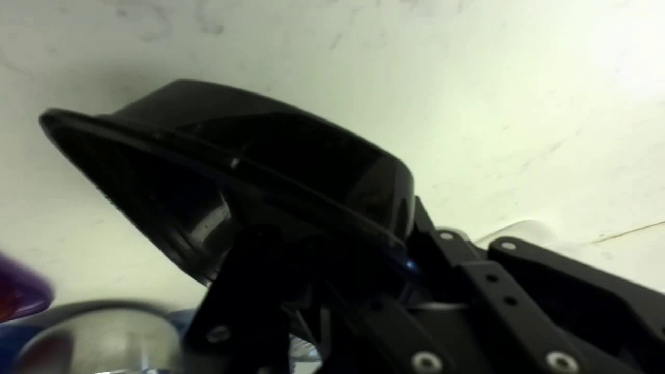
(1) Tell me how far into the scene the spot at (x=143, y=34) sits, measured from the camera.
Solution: about 200 mm
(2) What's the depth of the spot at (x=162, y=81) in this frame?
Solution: about 225 mm
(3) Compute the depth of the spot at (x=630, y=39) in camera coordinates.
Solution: about 289 mm
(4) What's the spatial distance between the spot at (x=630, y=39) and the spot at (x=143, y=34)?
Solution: about 337 mm
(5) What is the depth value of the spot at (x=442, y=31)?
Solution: about 243 mm
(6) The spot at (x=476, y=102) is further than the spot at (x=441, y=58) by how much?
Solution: about 46 mm
